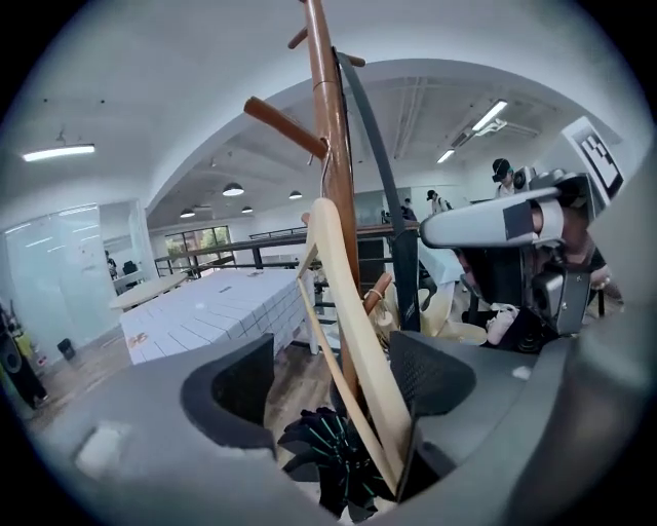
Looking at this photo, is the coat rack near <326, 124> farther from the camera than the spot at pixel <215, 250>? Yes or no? No.
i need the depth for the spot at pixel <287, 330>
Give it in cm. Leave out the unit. 78.4
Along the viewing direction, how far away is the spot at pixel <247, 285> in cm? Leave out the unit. 88.2
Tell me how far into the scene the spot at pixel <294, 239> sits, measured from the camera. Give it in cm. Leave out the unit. 111.3
